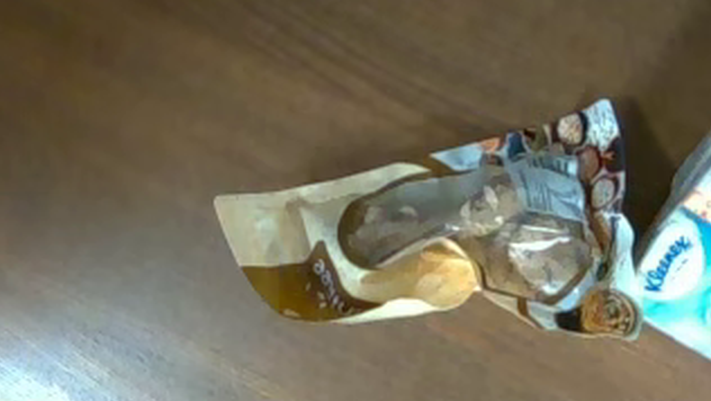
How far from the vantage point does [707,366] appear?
0.372 meters

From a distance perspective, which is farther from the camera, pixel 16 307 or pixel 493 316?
pixel 16 307

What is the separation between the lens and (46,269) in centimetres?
46.6

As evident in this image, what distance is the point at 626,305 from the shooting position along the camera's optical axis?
1.074ft

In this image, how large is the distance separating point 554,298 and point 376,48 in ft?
0.609

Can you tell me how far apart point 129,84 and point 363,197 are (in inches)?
6.85

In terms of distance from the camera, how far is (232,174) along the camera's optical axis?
0.446 m

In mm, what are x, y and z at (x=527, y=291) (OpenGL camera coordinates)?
(83, -44, -345)

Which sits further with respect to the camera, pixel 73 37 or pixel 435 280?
pixel 73 37

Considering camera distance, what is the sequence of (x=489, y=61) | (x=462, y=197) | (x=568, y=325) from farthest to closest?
(x=489, y=61), (x=462, y=197), (x=568, y=325)

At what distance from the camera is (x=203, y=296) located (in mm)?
440

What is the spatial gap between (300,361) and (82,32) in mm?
255

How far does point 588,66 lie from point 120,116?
285 millimetres

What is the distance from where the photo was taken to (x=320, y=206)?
40.9 centimetres

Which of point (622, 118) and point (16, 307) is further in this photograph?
point (16, 307)

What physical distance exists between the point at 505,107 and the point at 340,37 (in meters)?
0.107

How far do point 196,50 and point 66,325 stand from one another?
188 millimetres

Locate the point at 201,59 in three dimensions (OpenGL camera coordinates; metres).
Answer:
(-0.095, 0.087, -0.461)

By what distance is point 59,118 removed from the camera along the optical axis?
1.567 feet

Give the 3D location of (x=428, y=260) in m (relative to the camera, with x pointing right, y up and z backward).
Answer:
(0.036, -0.030, -0.358)

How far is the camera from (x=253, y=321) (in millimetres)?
431

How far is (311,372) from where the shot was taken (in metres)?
0.418

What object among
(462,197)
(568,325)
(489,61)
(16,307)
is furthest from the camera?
(16,307)
